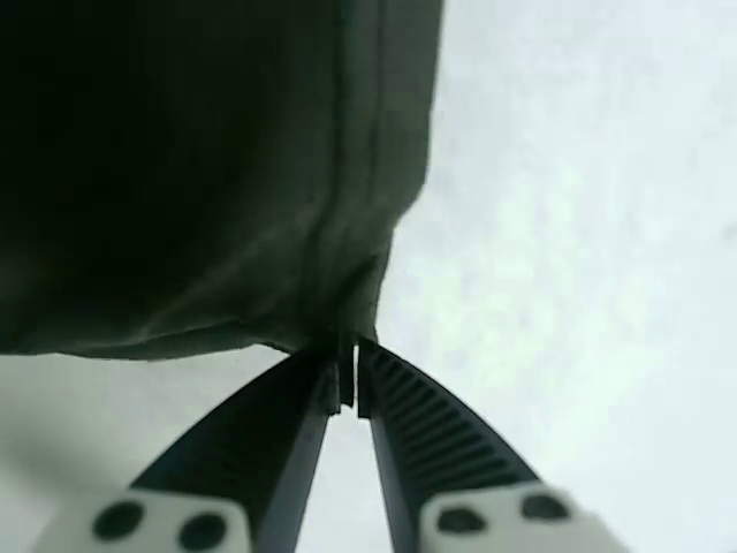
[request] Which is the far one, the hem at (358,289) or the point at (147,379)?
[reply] the point at (147,379)
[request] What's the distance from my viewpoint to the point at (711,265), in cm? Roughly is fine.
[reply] 12cm
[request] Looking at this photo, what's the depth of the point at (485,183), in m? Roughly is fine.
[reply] 0.11m
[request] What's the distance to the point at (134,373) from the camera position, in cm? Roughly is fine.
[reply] 16cm
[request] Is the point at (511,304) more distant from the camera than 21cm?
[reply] no
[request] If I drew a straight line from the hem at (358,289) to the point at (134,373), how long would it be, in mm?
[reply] 80mm
